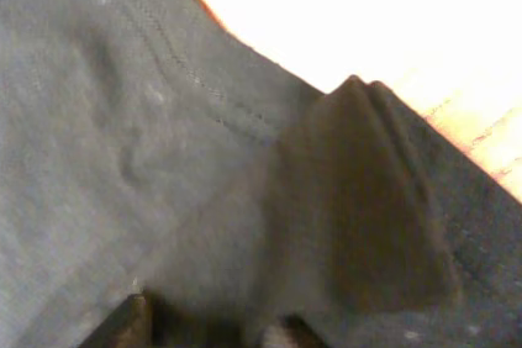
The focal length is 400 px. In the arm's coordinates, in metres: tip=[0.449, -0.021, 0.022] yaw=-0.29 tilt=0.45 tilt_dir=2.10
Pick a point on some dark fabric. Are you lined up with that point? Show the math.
Dark fabric: at (80, 116)
Going straight down, the gripper lands at: (222, 289)
Offset right in the image ≈ -0.055 m
Offset up in the image ≈ 0.048 m
Image right, in the arm's axes = (cos(yaw), sin(yaw)) = (cos(-0.29), sin(-0.29)) = (0.958, -0.286)
Image up, in the arm's axes = (-sin(yaw), cos(yaw)) = (0.286, 0.958)
Move = offset right * image right + offset up * image up = -0.055 * (0.958, -0.286) + 0.048 * (0.286, 0.958) = (-0.039, 0.062) m
Target = tip + move = (0.449, -0.021) + (-0.039, 0.062) = (0.410, 0.041) m
Distance to move = sqrt((-0.039)^2 + 0.062^2) = 0.073 m
Lined up (within 0.02 m)? 0.073 >= 0.02, so no
